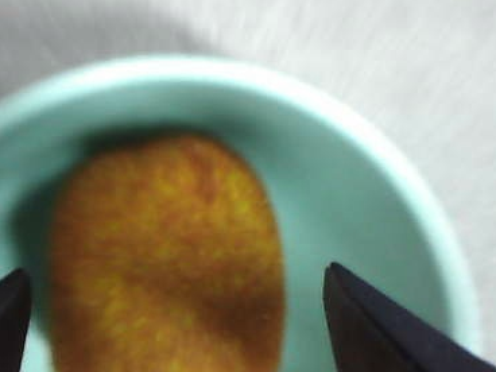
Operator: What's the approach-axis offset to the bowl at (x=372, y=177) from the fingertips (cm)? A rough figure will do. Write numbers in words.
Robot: One centimetre
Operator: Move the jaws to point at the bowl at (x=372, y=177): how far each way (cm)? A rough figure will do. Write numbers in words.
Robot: Right by four centimetres, up by two centimetres
